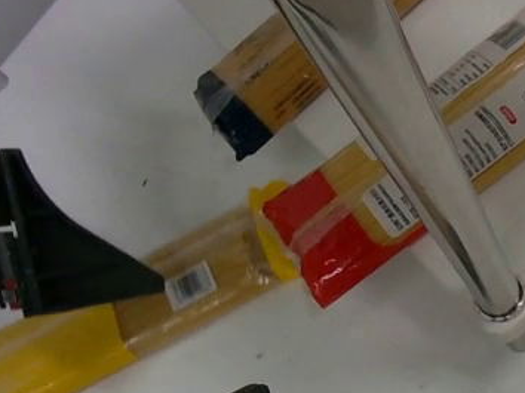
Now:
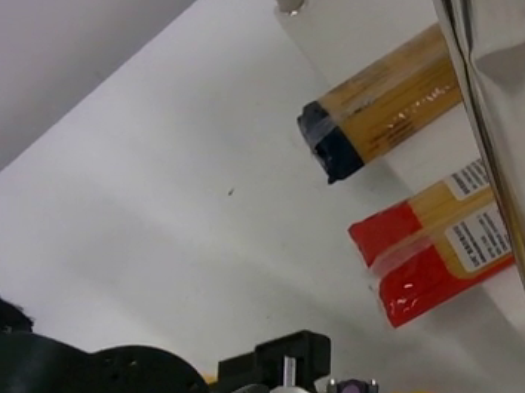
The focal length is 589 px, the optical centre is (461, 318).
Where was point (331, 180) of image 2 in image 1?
[239, 156]
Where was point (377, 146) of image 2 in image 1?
[283, 111]
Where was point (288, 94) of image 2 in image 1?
[190, 65]
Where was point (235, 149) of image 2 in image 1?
[141, 134]
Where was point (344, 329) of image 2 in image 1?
[281, 314]
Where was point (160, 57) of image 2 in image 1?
[46, 40]
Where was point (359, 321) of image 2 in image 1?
[296, 302]
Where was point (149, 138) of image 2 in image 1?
[47, 134]
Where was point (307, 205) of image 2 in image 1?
[226, 185]
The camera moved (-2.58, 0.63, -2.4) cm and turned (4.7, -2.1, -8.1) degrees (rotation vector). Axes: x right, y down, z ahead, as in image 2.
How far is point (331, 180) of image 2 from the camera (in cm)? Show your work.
Match in image 1: (239, 156)
Lens distortion: small
Without the rotation = (239, 156) rotated by (-4.7, 2.1, 8.1) degrees = (288, 181)
Parallax in x = 288 - 331 = -43 px
Pixels from centre = 288 - 461 = -173 px
Depth = (focal length * move right - pixels from centre * move ahead) / parallax = (589 * (-2.58) - (-173) * (-2.4)) / (-43) = (-1519.62 - 415.2) / (-43) = -1934.82 / (-43) = 45.0 cm
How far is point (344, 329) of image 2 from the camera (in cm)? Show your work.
Match in image 1: (281, 314)
Lens distortion: small
Without the rotation = (281, 314) rotated by (-4.7, 2.1, 8.1) degrees = (303, 338)
Parallax in x = 303 - 344 = -41 px
Pixels from centre = 303 - 461 = -158 px
Depth = (focal length * move right - pixels from centre * move ahead) / parallax = (589 * (-2.58) - (-158) * (-2.4)) / (-41) = (-1519.62 - 379.2) / (-41) = -1898.82 / (-41) = 46.3 cm
